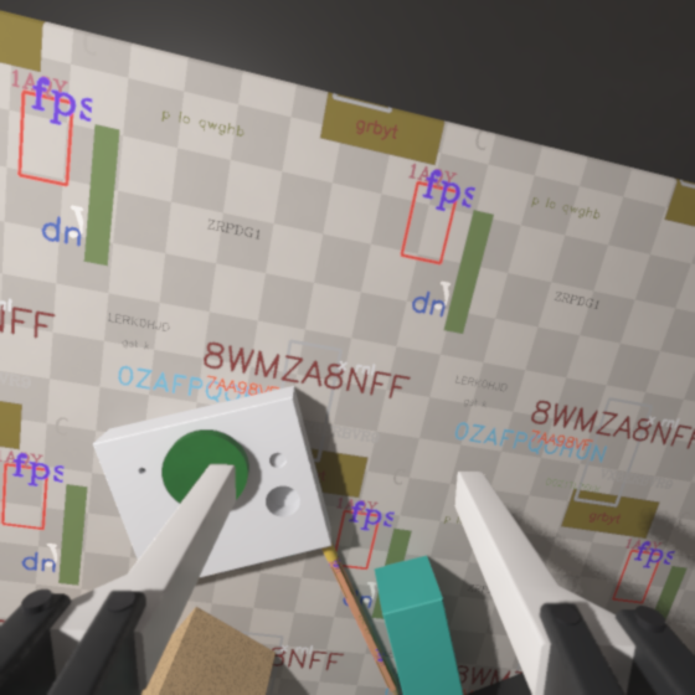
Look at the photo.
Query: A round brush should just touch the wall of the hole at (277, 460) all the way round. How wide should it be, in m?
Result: approximately 0.010 m
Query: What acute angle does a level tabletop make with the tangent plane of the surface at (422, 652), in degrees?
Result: approximately 0 deg
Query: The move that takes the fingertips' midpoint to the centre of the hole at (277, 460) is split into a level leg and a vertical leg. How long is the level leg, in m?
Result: approximately 0.059 m
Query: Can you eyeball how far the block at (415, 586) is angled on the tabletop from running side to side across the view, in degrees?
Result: approximately 77 deg
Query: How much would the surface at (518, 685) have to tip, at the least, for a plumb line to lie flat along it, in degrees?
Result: approximately 0 deg
